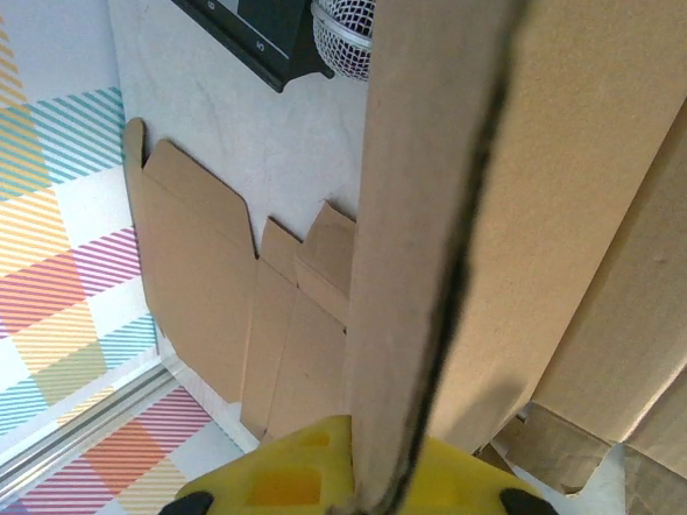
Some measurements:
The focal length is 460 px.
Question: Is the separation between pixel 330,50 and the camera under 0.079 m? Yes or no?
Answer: no

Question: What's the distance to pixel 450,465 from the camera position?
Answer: 0.07 m

